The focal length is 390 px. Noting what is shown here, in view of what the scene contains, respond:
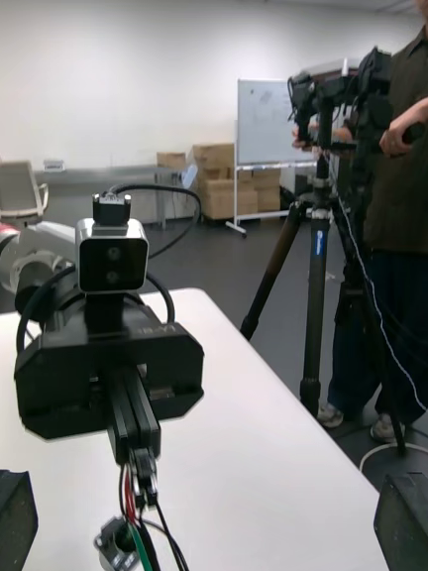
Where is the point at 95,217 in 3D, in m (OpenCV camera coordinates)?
(-0.071, -0.040, 0.232)

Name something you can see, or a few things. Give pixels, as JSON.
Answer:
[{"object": "socket", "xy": [117, 547]}]

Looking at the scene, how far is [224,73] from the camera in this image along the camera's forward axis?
16.619 feet

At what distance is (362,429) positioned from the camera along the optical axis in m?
1.655

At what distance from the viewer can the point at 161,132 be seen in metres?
4.960

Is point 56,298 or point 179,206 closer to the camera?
point 56,298

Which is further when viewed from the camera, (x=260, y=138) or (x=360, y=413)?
(x=260, y=138)

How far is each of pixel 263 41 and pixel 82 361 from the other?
5938 mm

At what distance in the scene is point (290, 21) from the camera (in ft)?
17.059

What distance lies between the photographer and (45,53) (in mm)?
4324

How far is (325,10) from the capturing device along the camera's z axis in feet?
17.449

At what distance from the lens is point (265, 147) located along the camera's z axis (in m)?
4.670

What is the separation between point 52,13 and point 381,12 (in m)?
4.460

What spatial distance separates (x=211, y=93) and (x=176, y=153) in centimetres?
88.8

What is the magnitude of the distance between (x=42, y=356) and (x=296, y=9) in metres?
6.290

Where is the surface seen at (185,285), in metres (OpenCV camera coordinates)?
(-0.240, -0.002, 3.319)

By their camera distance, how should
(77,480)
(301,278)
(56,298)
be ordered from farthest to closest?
(301,278)
(77,480)
(56,298)

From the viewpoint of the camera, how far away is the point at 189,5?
472.6cm
